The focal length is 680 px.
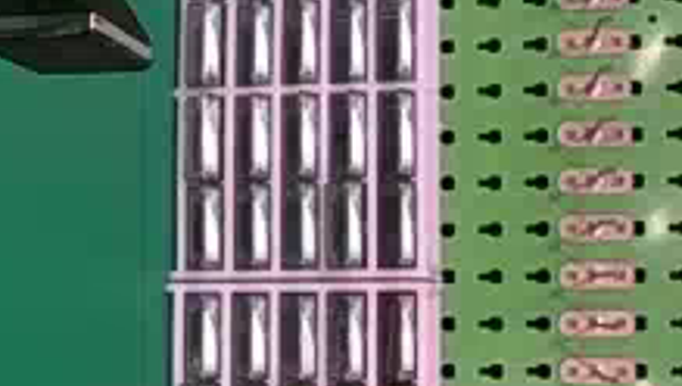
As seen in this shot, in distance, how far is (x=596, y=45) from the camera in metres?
0.702

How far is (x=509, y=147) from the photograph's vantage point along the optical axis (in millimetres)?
708

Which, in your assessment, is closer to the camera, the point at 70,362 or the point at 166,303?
the point at 70,362

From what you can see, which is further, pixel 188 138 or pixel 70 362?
pixel 188 138

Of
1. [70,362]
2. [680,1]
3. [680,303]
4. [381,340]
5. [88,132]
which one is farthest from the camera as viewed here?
[680,1]

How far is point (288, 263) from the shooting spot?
592mm

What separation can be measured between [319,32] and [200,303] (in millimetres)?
255

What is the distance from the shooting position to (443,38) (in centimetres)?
74.1

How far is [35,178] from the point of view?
456 mm

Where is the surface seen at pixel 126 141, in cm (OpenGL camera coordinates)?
(-16.1, 3.7, -55.5)

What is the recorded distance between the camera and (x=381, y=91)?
591mm

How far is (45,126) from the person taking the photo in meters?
0.468

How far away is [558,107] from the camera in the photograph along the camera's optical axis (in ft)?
2.301

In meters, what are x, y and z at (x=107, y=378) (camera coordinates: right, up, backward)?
(-0.168, -0.136, -0.512)

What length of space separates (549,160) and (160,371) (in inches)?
16.92

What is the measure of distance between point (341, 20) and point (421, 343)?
0.289 metres

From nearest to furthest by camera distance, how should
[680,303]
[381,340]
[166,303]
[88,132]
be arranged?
[88,132] < [381,340] < [166,303] < [680,303]

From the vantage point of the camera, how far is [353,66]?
59.8cm

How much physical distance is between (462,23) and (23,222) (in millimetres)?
483

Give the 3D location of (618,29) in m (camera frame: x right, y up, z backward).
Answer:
(0.295, 0.175, -0.699)

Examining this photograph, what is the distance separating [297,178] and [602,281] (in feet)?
1.083

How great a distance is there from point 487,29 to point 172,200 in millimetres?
371

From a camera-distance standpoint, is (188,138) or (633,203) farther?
(633,203)
